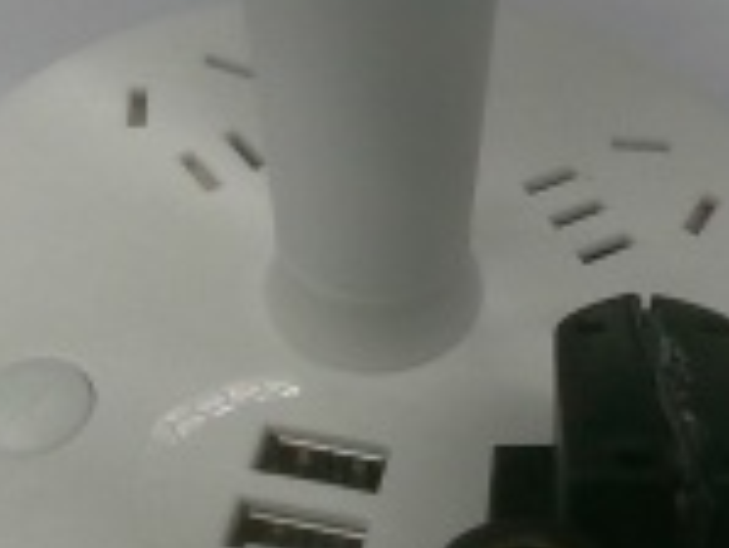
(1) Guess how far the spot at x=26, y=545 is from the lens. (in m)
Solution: ~0.105 meters
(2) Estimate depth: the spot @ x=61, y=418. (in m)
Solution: ~0.114 meters
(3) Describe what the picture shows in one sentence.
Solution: A blurry close-up shows a white rounded base with a thick upright column, outlet slots, USB ports and a round button, with a black gripper part at the lower right.
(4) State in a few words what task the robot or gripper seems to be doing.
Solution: Approaching a white powered base
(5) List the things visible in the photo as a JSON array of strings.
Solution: ["white rounded base", "white column", "USB ports", "power outlet slots", "round white button", "black gripper part"]
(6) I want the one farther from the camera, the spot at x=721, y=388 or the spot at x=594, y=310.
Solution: the spot at x=594, y=310
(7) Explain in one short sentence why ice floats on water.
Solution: Ice floats because it is less dense than liquid water.
